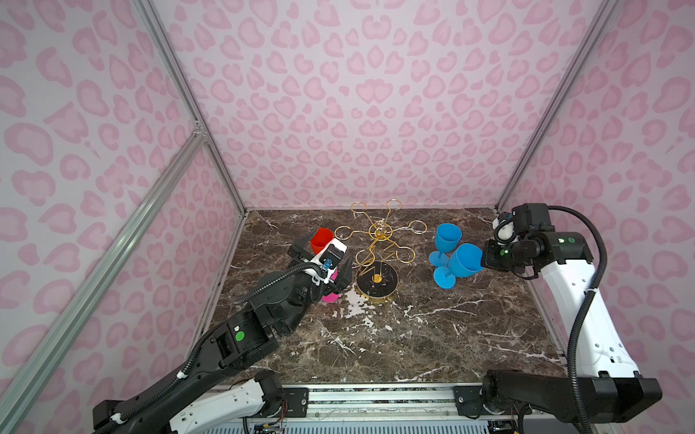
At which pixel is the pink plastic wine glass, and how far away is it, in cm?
(332, 297), 95.1 cm
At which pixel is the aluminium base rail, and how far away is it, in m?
(331, 409), 0.739 m
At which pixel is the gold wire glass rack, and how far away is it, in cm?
(375, 278), 96.7 cm
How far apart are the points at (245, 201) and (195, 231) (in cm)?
33.5
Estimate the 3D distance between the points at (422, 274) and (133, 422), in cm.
85.4
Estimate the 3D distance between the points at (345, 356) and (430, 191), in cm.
76.5
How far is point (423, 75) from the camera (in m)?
0.85
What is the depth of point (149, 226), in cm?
69.0
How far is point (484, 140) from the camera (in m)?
1.02
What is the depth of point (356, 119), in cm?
95.4
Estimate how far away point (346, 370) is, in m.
0.81
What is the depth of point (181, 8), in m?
0.72
